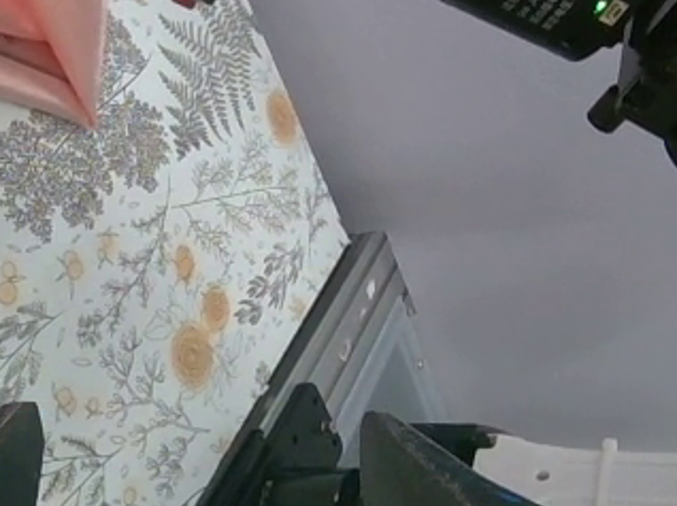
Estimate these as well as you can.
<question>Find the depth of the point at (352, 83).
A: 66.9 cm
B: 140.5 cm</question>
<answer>A</answer>
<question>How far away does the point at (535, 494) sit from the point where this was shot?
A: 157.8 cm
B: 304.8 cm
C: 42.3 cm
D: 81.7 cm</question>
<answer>C</answer>
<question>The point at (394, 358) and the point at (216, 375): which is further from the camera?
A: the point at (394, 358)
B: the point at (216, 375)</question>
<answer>A</answer>
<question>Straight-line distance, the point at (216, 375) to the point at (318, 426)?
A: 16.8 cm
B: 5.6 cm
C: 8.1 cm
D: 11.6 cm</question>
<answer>D</answer>
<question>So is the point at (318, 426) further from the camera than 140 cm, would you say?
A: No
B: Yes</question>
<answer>A</answer>
